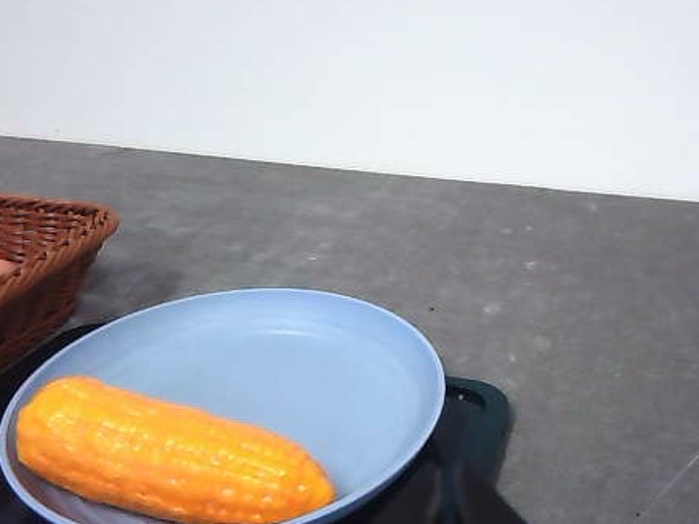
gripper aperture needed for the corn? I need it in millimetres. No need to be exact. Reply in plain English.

It measures about 44 millimetres.

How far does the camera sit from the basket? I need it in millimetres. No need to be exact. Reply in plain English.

Maybe 476 millimetres.

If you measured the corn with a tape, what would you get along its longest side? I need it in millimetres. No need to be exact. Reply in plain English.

Maybe 129 millimetres.

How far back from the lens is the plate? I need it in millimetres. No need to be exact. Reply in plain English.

That's 398 millimetres.

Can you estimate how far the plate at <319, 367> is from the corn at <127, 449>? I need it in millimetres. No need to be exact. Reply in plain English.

Straight line: 129 millimetres.

